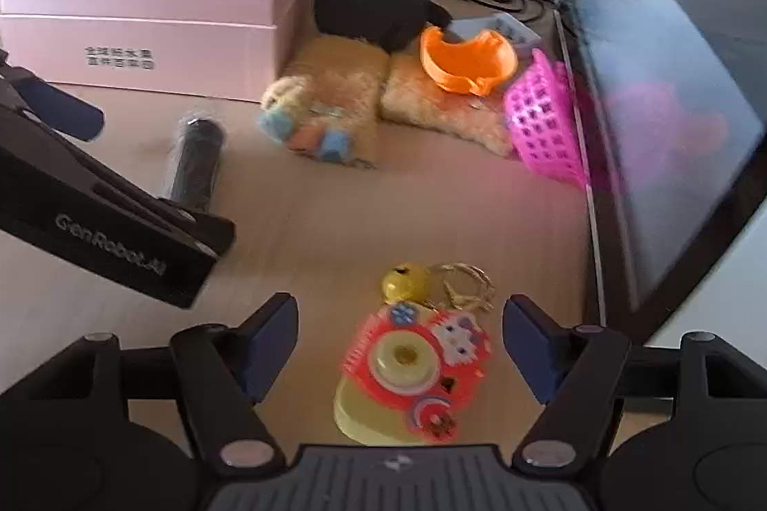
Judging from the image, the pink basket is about 6.5 cm long.
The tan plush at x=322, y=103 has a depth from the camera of 27.6 cm.
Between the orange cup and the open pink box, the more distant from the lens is the orange cup.
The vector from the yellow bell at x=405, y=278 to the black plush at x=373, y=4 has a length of 18.1 cm.
